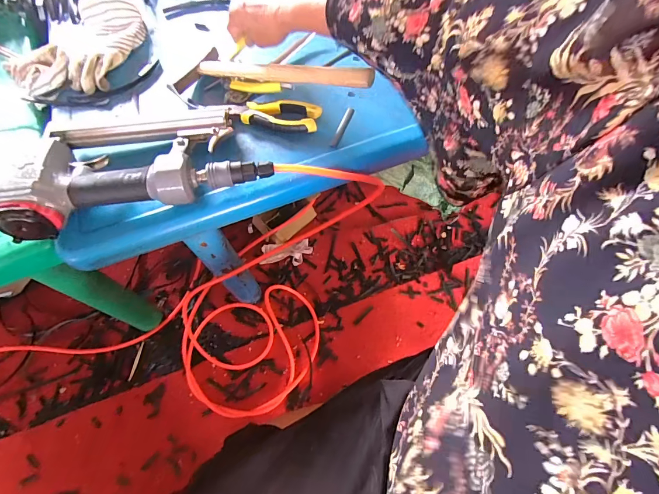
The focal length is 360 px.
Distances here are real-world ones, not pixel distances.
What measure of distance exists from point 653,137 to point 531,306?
8.9cm

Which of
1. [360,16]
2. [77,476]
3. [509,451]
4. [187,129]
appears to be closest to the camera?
[509,451]

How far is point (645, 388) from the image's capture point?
138mm

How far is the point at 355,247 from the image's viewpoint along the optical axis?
94.7 centimetres

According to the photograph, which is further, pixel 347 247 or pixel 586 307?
pixel 347 247

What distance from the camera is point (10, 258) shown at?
390 millimetres

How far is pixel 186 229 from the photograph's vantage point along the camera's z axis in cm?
40.6

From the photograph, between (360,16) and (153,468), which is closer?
(360,16)

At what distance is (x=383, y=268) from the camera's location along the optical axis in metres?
0.92

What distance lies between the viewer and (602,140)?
17.6 cm

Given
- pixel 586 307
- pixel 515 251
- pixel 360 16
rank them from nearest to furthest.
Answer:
pixel 586 307 < pixel 515 251 < pixel 360 16

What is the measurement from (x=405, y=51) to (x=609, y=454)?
0.30 meters

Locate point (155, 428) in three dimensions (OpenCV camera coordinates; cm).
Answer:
(-37.2, 38.5, 75.1)

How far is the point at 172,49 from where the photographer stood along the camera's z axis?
54.0 cm

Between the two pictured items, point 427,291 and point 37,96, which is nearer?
point 37,96

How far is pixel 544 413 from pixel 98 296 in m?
0.72

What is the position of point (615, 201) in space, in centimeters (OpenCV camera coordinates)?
(13.3, -2.1, 17.1)

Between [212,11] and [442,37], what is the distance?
497 millimetres

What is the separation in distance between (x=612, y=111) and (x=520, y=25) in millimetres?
78

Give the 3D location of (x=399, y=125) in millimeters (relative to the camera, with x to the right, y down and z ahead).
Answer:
(88, -155, 450)

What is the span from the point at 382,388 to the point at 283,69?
385 millimetres

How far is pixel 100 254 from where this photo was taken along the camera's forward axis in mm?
389

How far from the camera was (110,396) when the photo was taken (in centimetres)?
77.2
